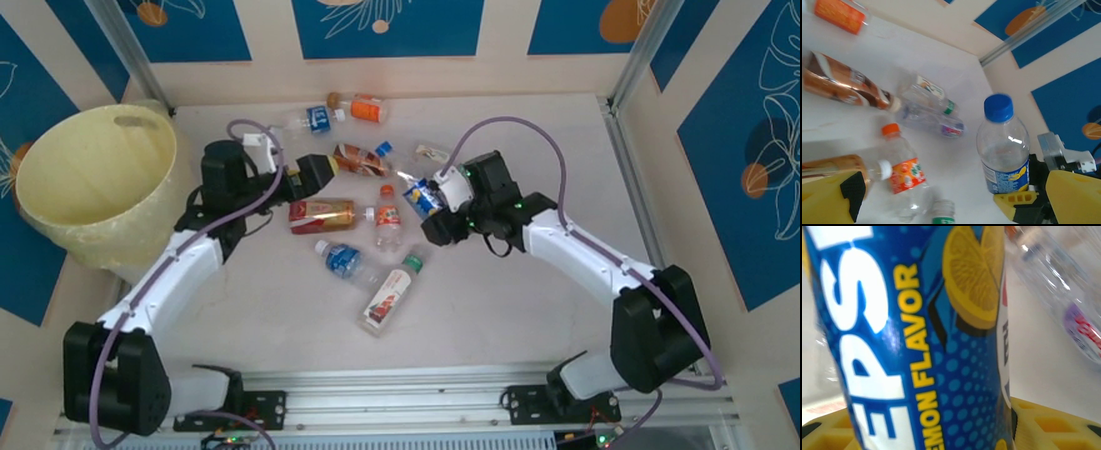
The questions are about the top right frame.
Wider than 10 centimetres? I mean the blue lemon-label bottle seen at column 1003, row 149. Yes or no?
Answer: no
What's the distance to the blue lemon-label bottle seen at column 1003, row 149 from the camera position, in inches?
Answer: About 8.7 inches from the camera.
